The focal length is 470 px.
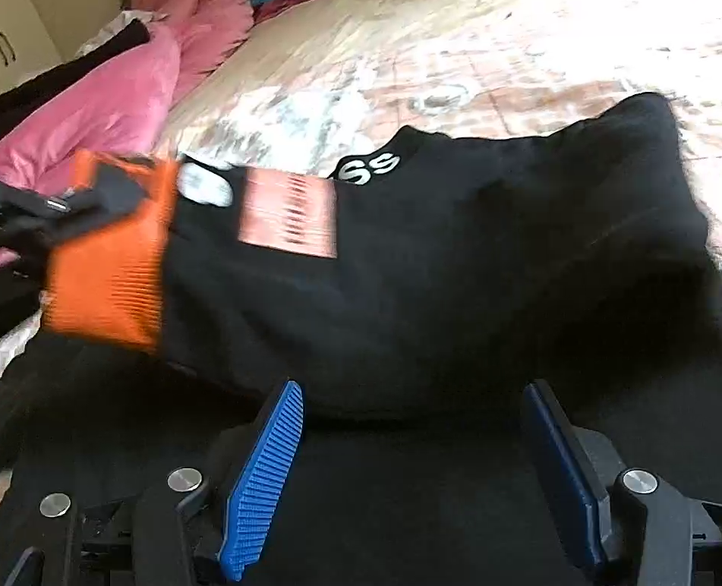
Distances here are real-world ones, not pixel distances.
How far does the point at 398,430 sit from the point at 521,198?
5.01 inches

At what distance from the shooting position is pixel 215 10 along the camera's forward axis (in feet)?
4.119

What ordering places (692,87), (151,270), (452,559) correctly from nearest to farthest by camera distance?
(452,559), (151,270), (692,87)

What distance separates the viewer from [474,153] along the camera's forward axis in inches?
10.72

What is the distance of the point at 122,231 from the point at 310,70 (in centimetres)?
54.3

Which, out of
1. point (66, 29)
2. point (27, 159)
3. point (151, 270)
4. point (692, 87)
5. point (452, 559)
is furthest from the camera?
point (66, 29)

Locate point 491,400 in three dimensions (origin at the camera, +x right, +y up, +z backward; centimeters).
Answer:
(4.6, -3.9, -15.9)

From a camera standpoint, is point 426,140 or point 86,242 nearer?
point 86,242

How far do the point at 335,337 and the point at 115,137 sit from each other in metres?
0.648

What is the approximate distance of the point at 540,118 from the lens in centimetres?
29.7

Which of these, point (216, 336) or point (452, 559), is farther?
point (216, 336)

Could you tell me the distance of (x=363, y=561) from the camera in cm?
13.4

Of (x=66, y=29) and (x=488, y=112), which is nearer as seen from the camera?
(x=488, y=112)

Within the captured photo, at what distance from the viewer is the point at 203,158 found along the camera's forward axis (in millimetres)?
509

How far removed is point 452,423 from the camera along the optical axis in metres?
0.161

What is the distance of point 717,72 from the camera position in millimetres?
254

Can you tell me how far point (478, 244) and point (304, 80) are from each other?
0.476m

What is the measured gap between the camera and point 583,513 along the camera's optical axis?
2.63 inches

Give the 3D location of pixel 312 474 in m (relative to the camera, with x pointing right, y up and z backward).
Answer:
(-0.020, -0.069, -0.168)

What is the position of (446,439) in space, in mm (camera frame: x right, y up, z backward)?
(29, -52, -157)

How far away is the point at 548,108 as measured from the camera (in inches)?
11.79

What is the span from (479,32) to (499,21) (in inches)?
1.80

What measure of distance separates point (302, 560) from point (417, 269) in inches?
5.19
